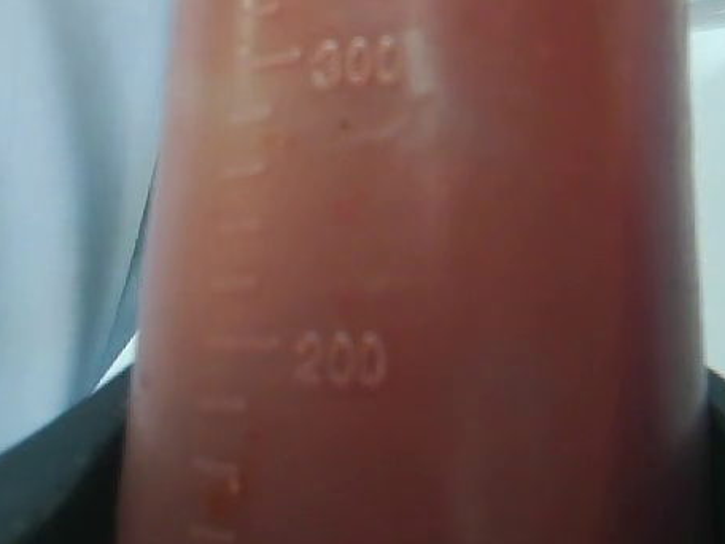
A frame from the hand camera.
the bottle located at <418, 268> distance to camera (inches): 3.1
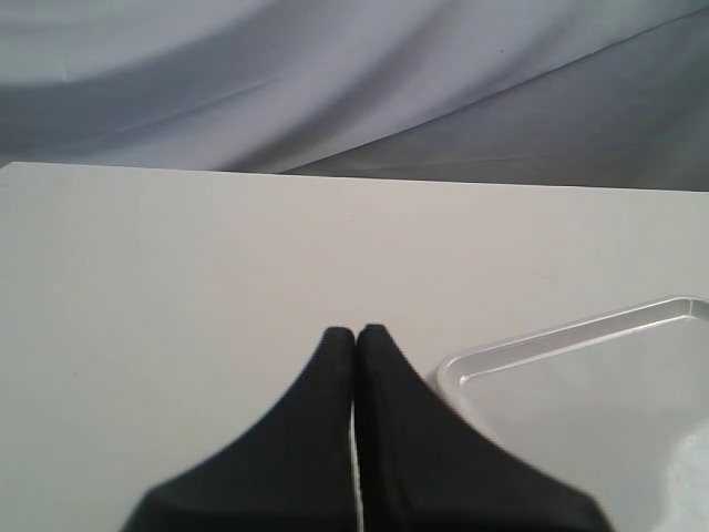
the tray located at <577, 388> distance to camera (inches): 15.1
